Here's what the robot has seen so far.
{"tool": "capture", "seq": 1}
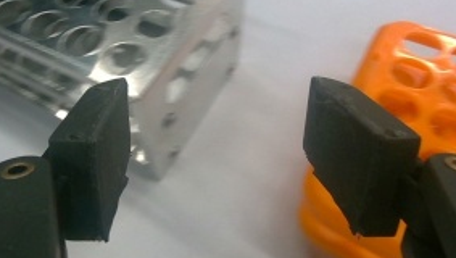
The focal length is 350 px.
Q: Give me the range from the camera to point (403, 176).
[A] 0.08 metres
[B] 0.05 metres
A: [A] 0.08 metres
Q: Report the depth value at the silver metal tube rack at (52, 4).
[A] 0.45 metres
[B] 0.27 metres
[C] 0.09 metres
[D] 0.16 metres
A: [D] 0.16 metres
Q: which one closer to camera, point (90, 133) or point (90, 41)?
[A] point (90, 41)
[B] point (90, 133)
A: [B] point (90, 133)
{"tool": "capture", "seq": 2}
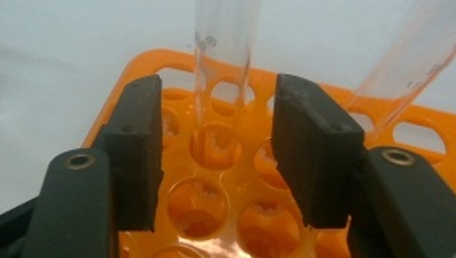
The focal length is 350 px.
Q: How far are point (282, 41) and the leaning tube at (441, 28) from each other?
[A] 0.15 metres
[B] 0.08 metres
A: [A] 0.15 metres
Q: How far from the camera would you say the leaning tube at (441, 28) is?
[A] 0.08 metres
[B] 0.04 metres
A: [A] 0.08 metres
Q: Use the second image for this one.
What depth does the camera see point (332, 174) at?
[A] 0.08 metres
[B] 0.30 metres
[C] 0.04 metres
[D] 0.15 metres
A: [A] 0.08 metres
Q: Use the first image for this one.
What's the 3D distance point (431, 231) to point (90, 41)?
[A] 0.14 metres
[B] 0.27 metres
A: [A] 0.14 metres
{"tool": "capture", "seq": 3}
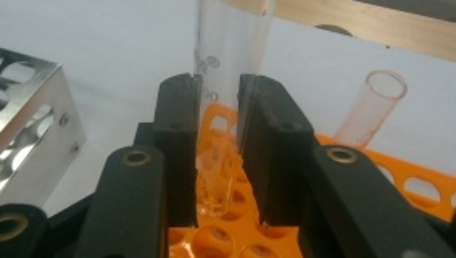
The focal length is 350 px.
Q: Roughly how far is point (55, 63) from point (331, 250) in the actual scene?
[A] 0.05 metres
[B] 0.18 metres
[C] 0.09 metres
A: [B] 0.18 metres
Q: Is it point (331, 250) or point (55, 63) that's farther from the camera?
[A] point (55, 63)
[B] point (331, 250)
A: [A] point (55, 63)
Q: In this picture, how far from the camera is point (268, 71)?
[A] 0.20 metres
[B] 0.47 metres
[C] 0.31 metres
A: [C] 0.31 metres
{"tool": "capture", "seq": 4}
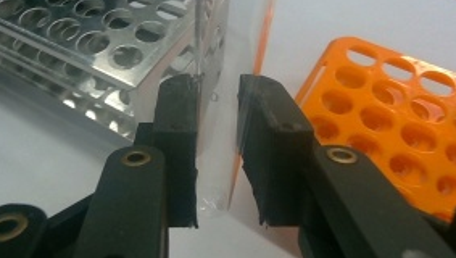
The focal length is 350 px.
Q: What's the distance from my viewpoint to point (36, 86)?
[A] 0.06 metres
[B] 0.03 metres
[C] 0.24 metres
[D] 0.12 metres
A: [C] 0.24 metres
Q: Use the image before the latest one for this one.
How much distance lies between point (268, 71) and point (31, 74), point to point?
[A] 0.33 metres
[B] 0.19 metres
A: [B] 0.19 metres
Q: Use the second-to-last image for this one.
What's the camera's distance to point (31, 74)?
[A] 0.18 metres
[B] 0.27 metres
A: [A] 0.18 metres
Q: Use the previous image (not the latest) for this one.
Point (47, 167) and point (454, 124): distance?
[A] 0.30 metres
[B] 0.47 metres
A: [A] 0.30 metres
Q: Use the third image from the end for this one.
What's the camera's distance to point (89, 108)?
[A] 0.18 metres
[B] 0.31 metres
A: [A] 0.18 metres
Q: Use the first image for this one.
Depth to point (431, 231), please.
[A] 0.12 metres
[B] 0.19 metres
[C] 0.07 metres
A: [C] 0.07 metres
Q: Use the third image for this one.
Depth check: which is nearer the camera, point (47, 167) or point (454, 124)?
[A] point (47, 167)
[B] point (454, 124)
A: [A] point (47, 167)
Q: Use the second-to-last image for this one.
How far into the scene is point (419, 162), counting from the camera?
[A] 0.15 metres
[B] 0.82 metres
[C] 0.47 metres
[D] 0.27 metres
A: [D] 0.27 metres
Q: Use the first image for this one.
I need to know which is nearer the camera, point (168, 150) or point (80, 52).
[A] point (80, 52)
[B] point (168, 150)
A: [A] point (80, 52)
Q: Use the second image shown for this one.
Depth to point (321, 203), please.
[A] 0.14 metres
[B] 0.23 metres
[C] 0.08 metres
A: [C] 0.08 metres
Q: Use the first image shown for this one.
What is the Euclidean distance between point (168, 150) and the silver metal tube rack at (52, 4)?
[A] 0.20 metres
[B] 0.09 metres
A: [B] 0.09 metres
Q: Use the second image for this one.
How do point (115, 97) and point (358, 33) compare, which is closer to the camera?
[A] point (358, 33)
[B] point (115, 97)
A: [B] point (115, 97)
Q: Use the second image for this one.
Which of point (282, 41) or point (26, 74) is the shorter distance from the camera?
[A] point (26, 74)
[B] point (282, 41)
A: [A] point (26, 74)
